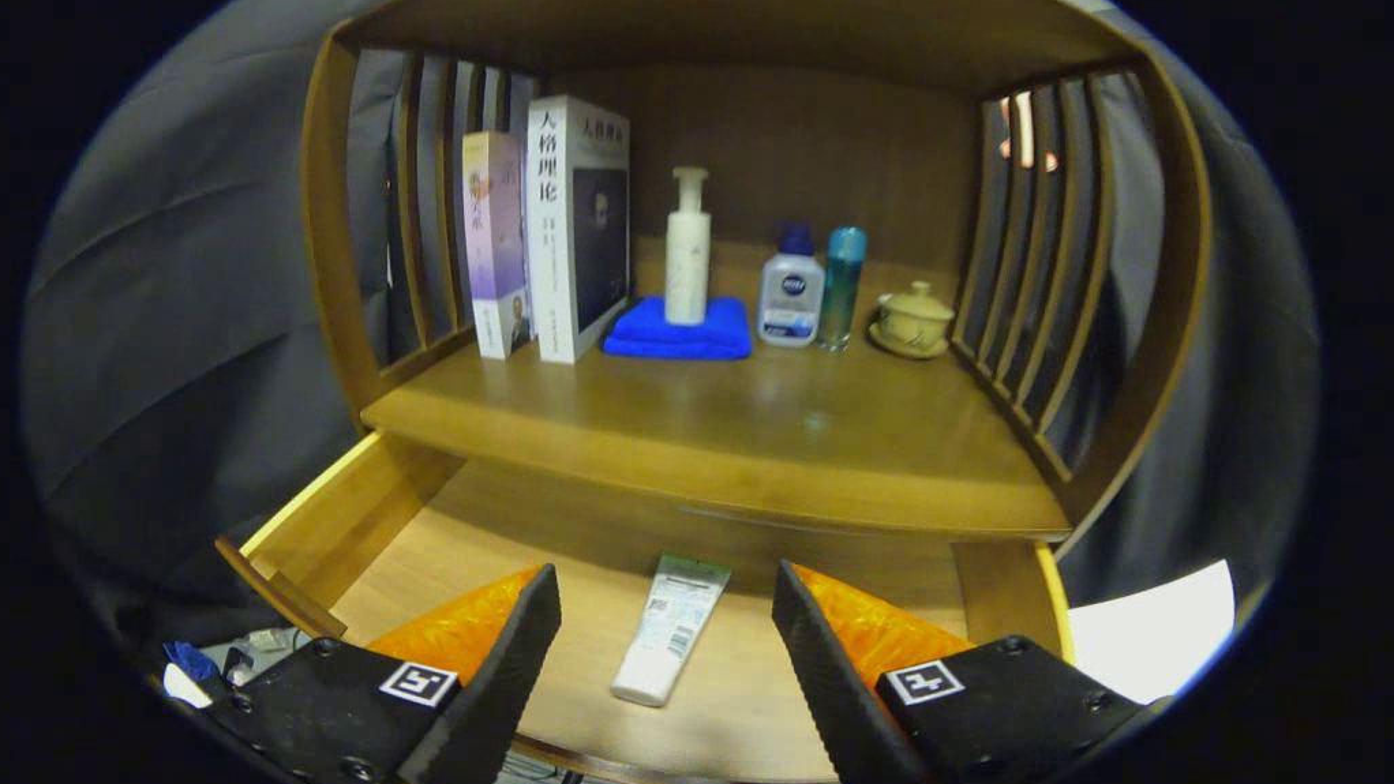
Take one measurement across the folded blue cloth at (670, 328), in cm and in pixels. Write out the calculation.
Actual size ~ 12.9 cm
Edge pixels: (613, 328), (749, 328)
Size in pixels = 749 - 613 = 136 px
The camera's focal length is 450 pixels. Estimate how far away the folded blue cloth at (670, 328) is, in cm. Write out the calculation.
Distance from the camera = focal length * actual size / size in pixels = 450 * 12.9 / 136 = 42.7 cm
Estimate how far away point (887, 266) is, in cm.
45.3
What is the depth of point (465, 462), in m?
0.419
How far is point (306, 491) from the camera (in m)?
0.235
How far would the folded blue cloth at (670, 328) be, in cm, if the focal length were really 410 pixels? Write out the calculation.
Distance from the camera = focal length * actual size / size in pixels = 410 * 12.9 / 136 = 38.9 cm
